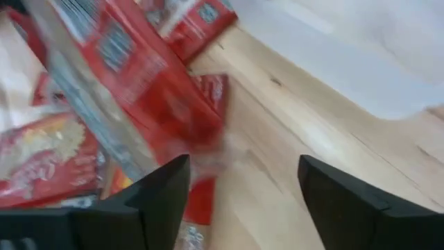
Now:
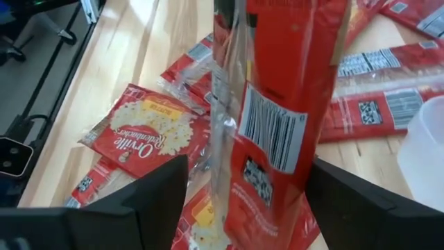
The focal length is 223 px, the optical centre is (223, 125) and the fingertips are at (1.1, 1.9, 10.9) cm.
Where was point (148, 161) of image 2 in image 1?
[57, 177]
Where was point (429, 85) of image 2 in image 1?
out of view
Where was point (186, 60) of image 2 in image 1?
[44, 75]
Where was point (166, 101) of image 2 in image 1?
[46, 120]
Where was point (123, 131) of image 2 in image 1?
[17, 173]
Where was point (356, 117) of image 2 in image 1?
[201, 22]
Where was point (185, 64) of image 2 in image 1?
[45, 79]
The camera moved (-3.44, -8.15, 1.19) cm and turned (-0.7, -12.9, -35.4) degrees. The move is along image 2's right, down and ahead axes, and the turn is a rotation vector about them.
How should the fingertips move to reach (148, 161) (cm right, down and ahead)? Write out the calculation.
Match in image 1: (57, 177)
Lens distortion: small
Without the rotation = (57, 177) rotated by (0.7, 12.9, 35.4) degrees = (124, 90)
Disparity in y = 90 - 161 = -71 px
Pixels from centre = 90 - 125 = -35 px
Depth = (focal length * move down - pixels from centre * move ahead) / disparity = (223 * (-8.15) - (-35) * 1.19) / (-71) = (-1817.45 - (-41.65)) / (-71) = -1775.8 / (-71) = 25.0 cm
Right of the camera = (x - centre x) * depth / focal length = (148 - 223) * 25.0 / 223 = -8.4 cm
Down from the camera = (y - centre y) * depth / focal length = (161 - 125) * 25.0 / 223 = 4.0 cm
Offset = (right, down, depth) - fingertips = (-8.4, 4.0, 25.0) - (1.1, 1.9, 10.9) = (-9.5, 2.1, 14.1) cm
Would closing now pinch that exact spot? no
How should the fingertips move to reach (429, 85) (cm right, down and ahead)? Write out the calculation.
Match in image 1: out of view, so can't triangulate
Depth by eye ~ 21.2 cm
Right of the camera ~ 19.8 cm
Down from the camera ~ -3.9 cm
Offset = (right, down, depth) - fingertips = (19.8, -3.9, 21.2) - (1.1, 1.9, 10.9) = (18.7, -5.8, 10.3) cm
Would closing now pinch that exact spot? no
